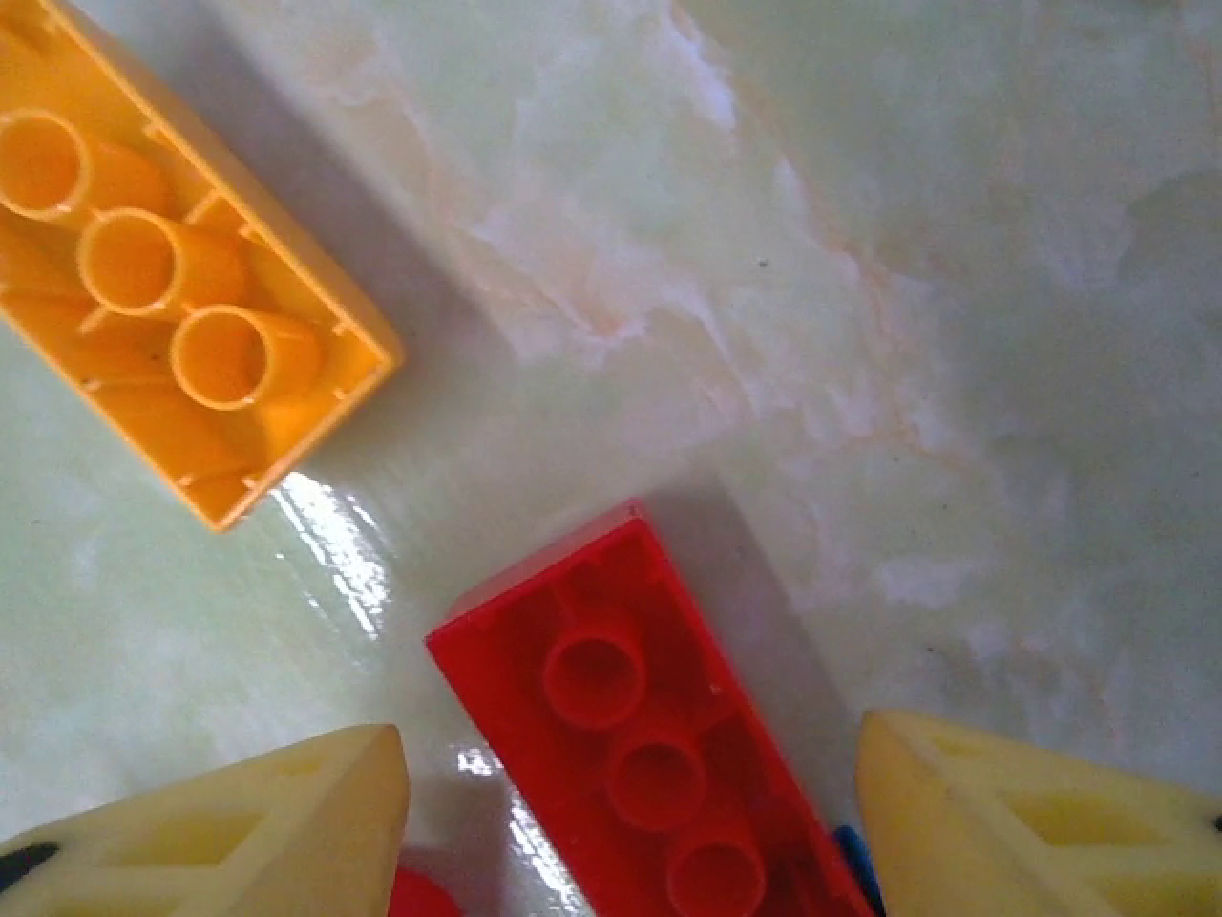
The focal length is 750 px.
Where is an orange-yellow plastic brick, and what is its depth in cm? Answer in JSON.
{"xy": [159, 277], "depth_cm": 9.7}
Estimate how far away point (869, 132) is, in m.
0.11
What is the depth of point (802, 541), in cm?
11.5
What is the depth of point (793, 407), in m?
0.11
